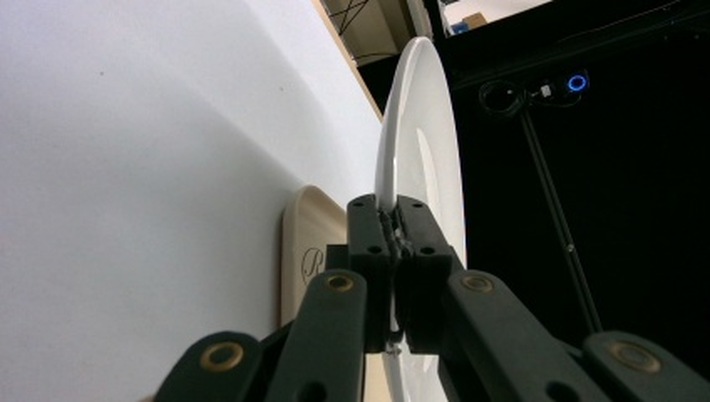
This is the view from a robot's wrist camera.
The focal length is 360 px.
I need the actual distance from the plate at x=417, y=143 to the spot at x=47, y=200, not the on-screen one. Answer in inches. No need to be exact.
8 inches
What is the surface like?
It is a smooth, white, flat surface that looks like a tabletop.
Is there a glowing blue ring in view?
Yes, a blue ring.
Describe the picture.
A dark gripper holds a white plate by its rim, with a beige tray-like item beside it on a pale surface and a dark area behind.
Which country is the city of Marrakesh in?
Morocco
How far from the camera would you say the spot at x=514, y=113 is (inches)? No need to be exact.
45 inches
